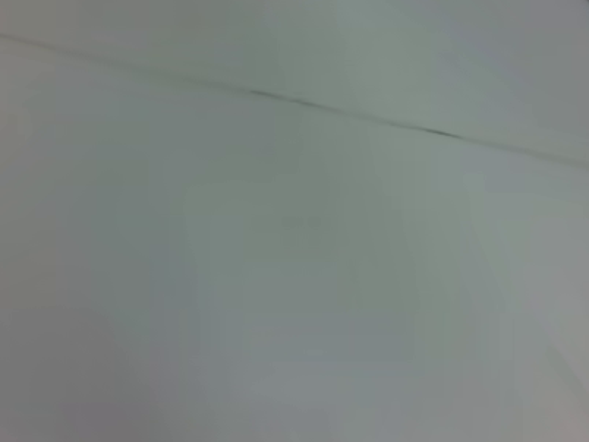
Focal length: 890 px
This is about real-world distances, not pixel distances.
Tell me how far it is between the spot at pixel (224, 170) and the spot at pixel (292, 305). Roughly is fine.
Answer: ~7 cm
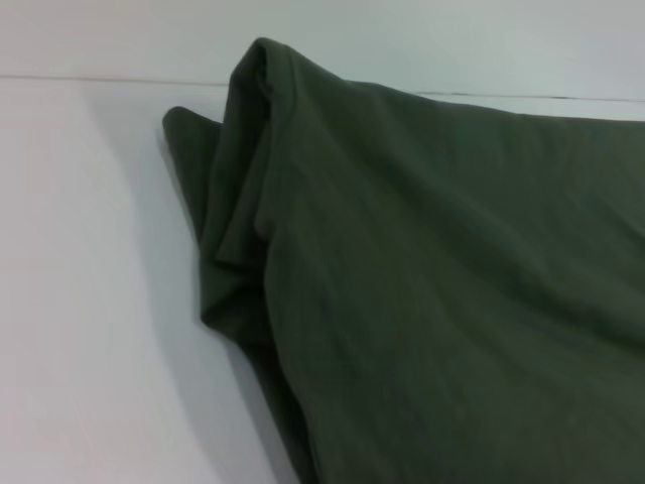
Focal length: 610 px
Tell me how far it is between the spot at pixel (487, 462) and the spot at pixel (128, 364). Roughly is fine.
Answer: ~14 cm
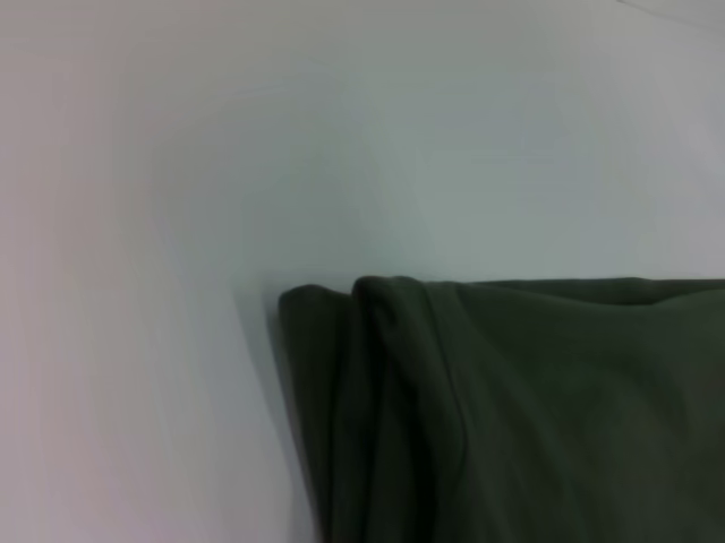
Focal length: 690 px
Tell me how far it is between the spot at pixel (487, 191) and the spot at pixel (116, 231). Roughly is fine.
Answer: ~17 cm
